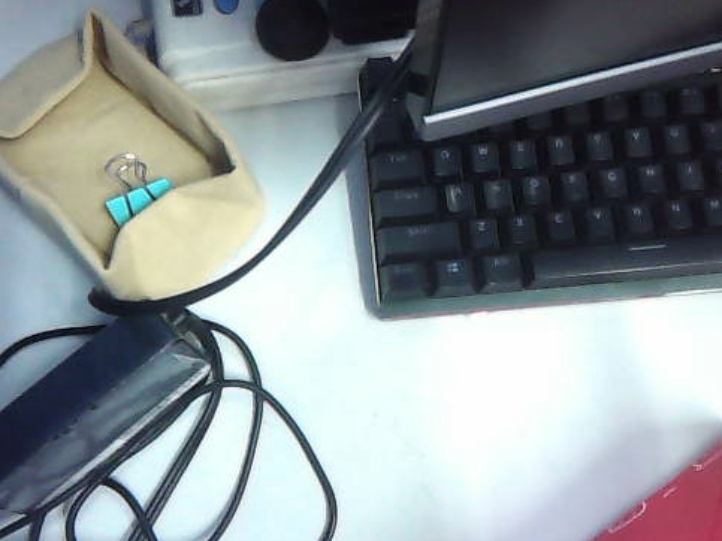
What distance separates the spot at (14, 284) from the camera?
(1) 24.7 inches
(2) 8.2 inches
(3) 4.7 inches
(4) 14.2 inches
(4)
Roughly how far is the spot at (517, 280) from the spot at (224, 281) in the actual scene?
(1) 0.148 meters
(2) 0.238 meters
(1)
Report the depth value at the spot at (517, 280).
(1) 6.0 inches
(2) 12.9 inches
(2)
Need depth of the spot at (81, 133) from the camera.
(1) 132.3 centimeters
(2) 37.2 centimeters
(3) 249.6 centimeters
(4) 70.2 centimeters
(2)
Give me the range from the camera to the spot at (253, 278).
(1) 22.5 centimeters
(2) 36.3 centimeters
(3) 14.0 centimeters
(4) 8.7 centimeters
(2)
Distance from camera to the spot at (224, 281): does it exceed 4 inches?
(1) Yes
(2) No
(1)
